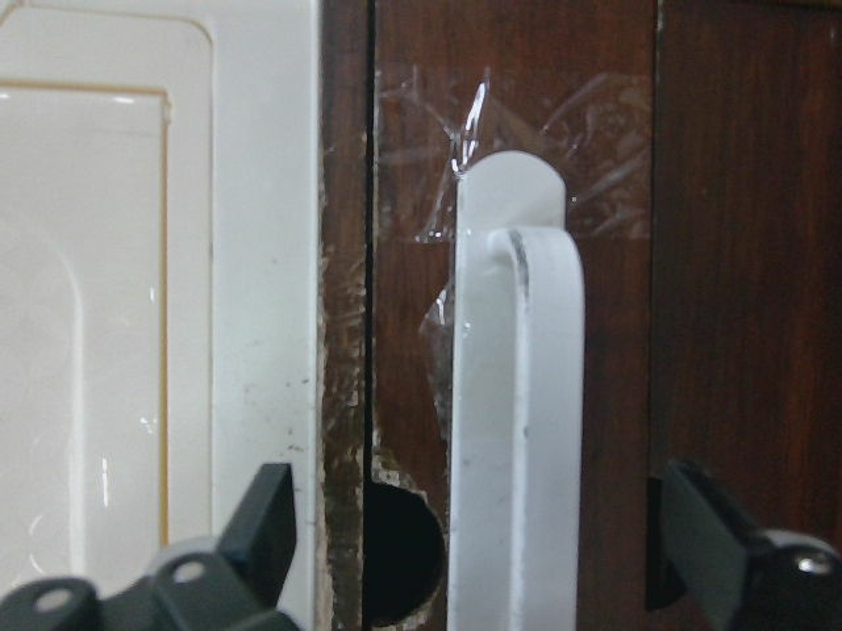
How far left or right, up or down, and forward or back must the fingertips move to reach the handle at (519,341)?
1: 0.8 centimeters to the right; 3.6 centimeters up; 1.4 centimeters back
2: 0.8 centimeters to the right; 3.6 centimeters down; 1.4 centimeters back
1
